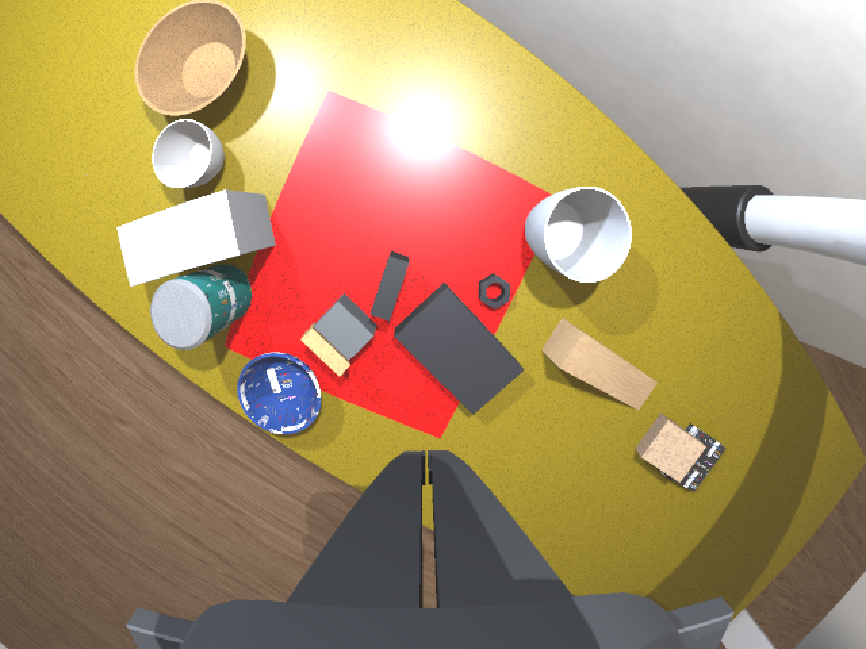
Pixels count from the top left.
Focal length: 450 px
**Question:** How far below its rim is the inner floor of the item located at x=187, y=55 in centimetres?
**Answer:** 5.5cm

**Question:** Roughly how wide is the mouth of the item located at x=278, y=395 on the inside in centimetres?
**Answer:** 8.8cm

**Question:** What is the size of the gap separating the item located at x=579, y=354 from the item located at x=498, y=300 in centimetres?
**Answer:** 7.1cm

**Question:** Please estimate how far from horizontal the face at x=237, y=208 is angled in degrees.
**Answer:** 90 degrees

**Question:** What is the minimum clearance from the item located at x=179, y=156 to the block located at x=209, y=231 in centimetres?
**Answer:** 2.3cm

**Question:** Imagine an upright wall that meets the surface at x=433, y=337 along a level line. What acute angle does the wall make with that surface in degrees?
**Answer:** 90 degrees

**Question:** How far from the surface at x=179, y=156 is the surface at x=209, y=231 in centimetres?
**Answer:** 15.3cm

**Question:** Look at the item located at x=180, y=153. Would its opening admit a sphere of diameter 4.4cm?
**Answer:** yep

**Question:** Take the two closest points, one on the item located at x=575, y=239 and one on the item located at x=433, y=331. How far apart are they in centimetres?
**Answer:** 8.9cm

